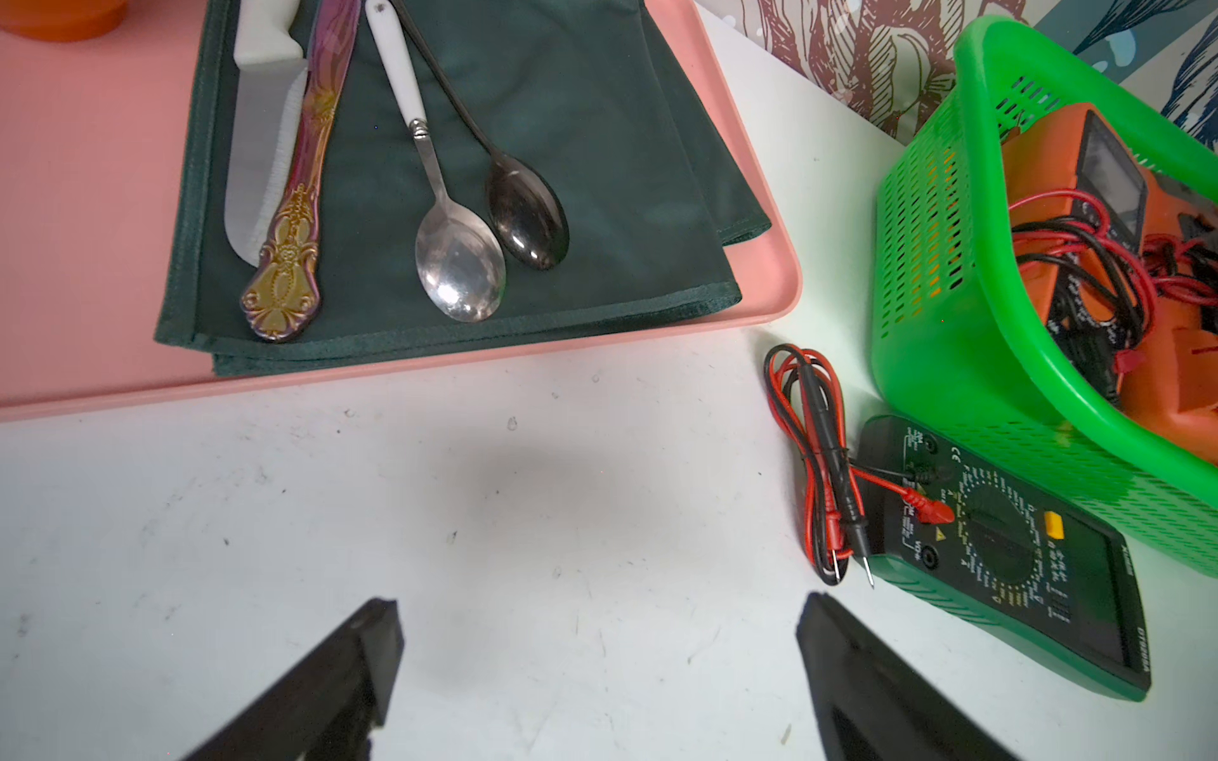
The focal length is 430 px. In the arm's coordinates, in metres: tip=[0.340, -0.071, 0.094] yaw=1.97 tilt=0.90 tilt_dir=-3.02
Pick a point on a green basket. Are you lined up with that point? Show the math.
Green basket: at (988, 264)
Going straight down, the gripper lands at: (533, 589)
Gap right in the picture ≈ 0.162 m
Gap up in the picture ≈ 0.113 m
Picture right, in the arm's axes = (cos(yaw), sin(yaw)) = (cos(1.97), sin(1.97)) = (-0.389, 0.921)
Picture up, in the arm's axes = (-sin(yaw), cos(yaw)) = (-0.921, -0.389)
Move = gap right · picture right + gap up · picture up = 0.162 · (-0.389, 0.921) + 0.113 · (-0.921, -0.389) = (-0.167, 0.105) m
New position = tip + move = (0.340, -0.071) + (-0.167, 0.105) = (0.173, 0.034) m
Distance to move = √((-0.167)² + 0.105²) = 0.197 m
Lined up (within 0.02 m)? 0.197 ≥ 0.02, so no
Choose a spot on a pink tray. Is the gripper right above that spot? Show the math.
Pink tray: at (99, 198)
Going straight down, the gripper lands at: (533, 589)
Gap right in the picture ≈ -0.177 m
Gap up in the picture ≈ 0.132 m
Picture right, in the arm's axes = (cos(yaw), sin(yaw)) = (cos(1.97), sin(1.97)) = (-0.389, 0.921)
Picture up, in the arm's axes = (-sin(yaw), cos(yaw)) = (-0.921, -0.389)
Move = gap right · picture right + gap up · picture up = -0.177 · (-0.389, 0.921) + 0.132 · (-0.921, -0.389) = (-0.053, -0.214) m
New position = tip + move = (0.340, -0.071) + (-0.053, -0.214) = (0.287, -0.285) m
Distance to move = √((-0.053)² + (-0.214)²) = 0.220 m
Lined up (within 0.02 m)? 0.220 ≥ 0.02, so no
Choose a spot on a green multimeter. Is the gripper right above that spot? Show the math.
Green multimeter: at (1010, 559)
Going straight down, the gripper lands at: (533, 589)
Gap right in the picture ≈ 0.233 m
Gap up in the picture ≈ 0.009 m
Picture right, in the arm's axes = (cos(yaw), sin(yaw)) = (cos(1.97), sin(1.97)) = (-0.389, 0.921)
Picture up, in the arm's axes = (-sin(yaw), cos(yaw)) = (-0.921, -0.389)
Move = gap right · picture right + gap up · picture up = 0.233 · (-0.389, 0.921) + 0.009 · (-0.921, -0.389) = (-0.099, 0.211) m
New position = tip + move = (0.340, -0.071) + (-0.099, 0.211) = (0.241, 0.140) m
Distance to move = √((-0.099)² + 0.211²) = 0.233 m
Lined up (within 0.02 m)? 0.233 ≥ 0.02, so no
